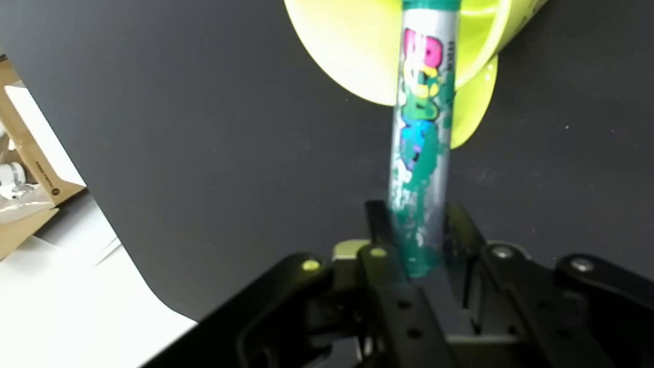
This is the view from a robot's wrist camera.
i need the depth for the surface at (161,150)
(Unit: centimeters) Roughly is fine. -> 53 cm.
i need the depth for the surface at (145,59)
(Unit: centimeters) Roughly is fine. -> 45 cm.
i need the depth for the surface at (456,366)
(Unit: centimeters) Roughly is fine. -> 8 cm.
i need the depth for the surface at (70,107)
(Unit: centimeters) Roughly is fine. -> 61 cm.
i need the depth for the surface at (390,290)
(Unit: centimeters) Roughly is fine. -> 10 cm.
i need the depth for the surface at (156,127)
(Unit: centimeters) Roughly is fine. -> 51 cm.
